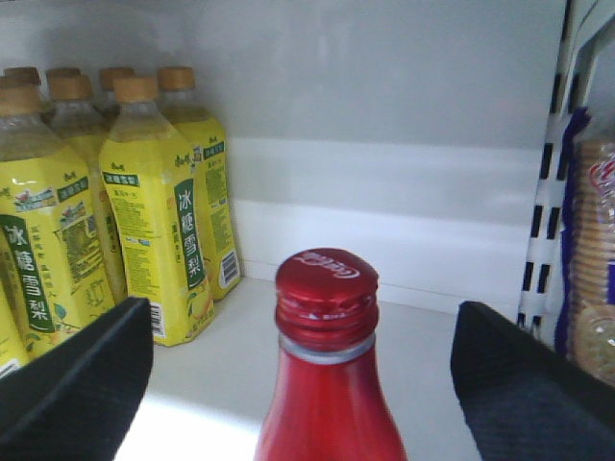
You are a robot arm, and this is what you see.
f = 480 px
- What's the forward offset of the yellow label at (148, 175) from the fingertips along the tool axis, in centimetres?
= 22.5
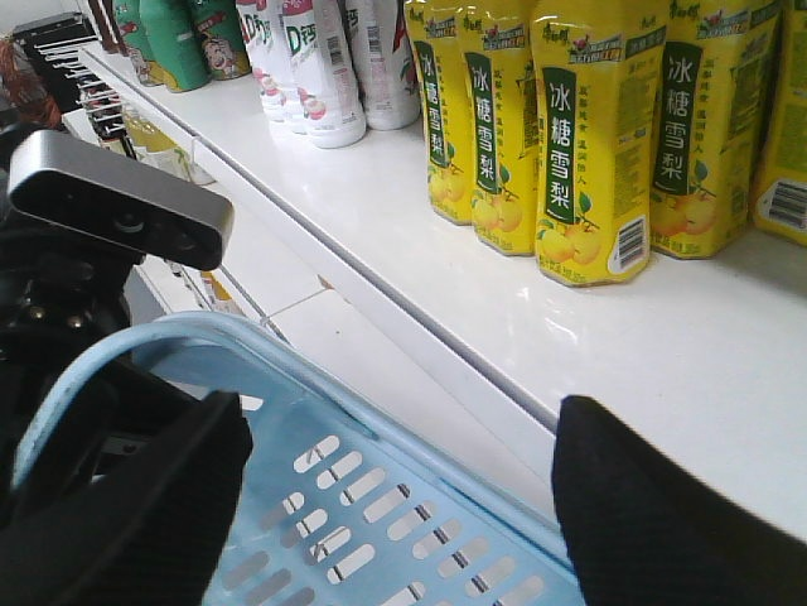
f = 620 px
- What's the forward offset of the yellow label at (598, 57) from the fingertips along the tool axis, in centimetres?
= 21.5
